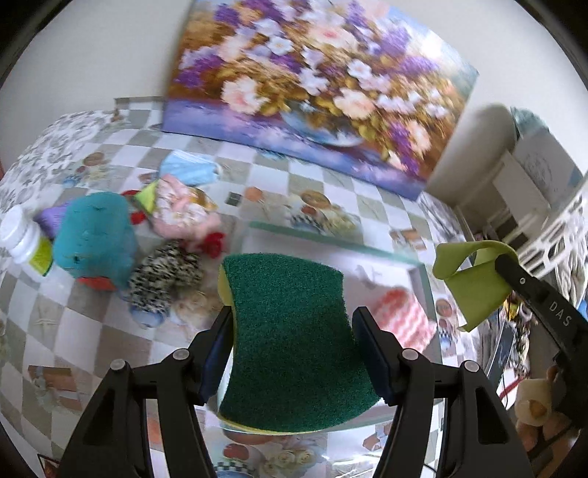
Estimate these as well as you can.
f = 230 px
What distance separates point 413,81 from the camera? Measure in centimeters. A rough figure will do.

30 cm

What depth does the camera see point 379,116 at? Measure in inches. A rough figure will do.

14 in

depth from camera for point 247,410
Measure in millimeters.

74 mm

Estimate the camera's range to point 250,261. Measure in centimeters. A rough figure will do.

12 cm

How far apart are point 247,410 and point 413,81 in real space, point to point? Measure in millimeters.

526 mm

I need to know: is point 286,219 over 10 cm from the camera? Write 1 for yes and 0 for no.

1

